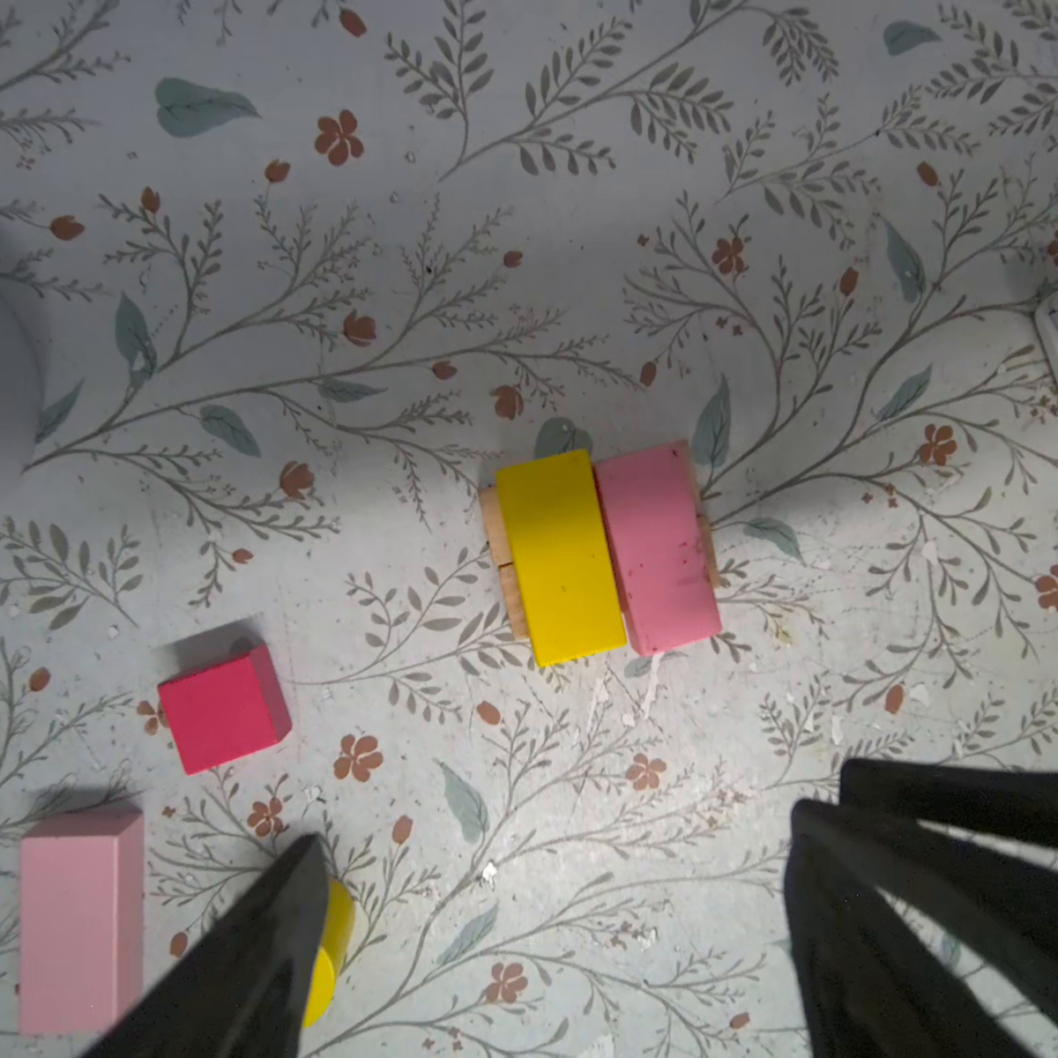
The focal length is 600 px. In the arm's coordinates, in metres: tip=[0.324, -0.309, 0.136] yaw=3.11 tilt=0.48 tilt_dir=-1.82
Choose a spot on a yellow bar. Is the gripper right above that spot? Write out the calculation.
Yellow bar: at (550, 504)
Going straight down, the gripper lands at: (510, 681)
Offset right in the image ≈ 0.011 m
Offset up in the image ≈ 0.058 m
Image right, in the arm's axes = (cos(yaw), sin(yaw)) = (cos(3.11), sin(3.11)) = (-1.000, 0.032)
Image up, in the arm's axes = (-sin(yaw), cos(yaw)) = (-0.032, -1.000)
Move = offset right * image right + offset up * image up = 0.011 * (-1.000, 0.032) + 0.058 * (-0.032, -1.000) = (-0.013, -0.058) m
Target = tip + move = (0.324, -0.309) + (-0.013, -0.058) = (0.311, -0.367) m
Length of the move = sqrt((-0.013)^2 + (-0.058)^2) = 0.059 m
Lined up (within 0.02 m)? 0.059 >= 0.02, so no
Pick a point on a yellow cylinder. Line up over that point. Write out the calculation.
Yellow cylinder: at (345, 905)
Going straight down, the gripper lands at: (510, 681)
Offset right in the image ≈ -0.059 m
Offset up in the image ≈ -0.072 m
Image right, in the arm's axes = (cos(yaw), sin(yaw)) = (cos(3.11), sin(3.11)) = (-1.000, 0.032)
Image up, in the arm's axes = (-sin(yaw), cos(yaw)) = (-0.032, -1.000)
Move = offset right * image right + offset up * image up = -0.059 * (-1.000, 0.032) + (-0.072) * (-0.032, -1.000) = (0.061, 0.070) m
Target = tip + move = (0.324, -0.309) + (0.061, 0.070) = (0.385, -0.239) m
Length of the move = sqrt(0.061^2 + 0.070^2) = 0.093 m
Lined up already (within 0.02 m)? 0.093 >= 0.02, so no
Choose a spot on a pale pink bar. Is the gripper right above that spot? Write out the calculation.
Pale pink bar: at (80, 853)
Going straight down, the gripper lands at: (510, 681)
Offset right in the image ≈ -0.137 m
Offset up in the image ≈ -0.044 m
Image right, in the arm's axes = (cos(yaw), sin(yaw)) = (cos(3.11), sin(3.11)) = (-1.000, 0.032)
Image up, in the arm's axes = (-sin(yaw), cos(yaw)) = (-0.032, -1.000)
Move = offset right * image right + offset up * image up = -0.137 * (-1.000, 0.032) + (-0.044) * (-0.032, -1.000) = (0.138, 0.040) m
Target = tip + move = (0.324, -0.309) + (0.138, 0.040) = (0.462, -0.269) m
Length of the move = sqrt(0.138^2 + 0.040^2) = 0.144 m
Lined up (within 0.02 m)? 0.144 >= 0.02, so no
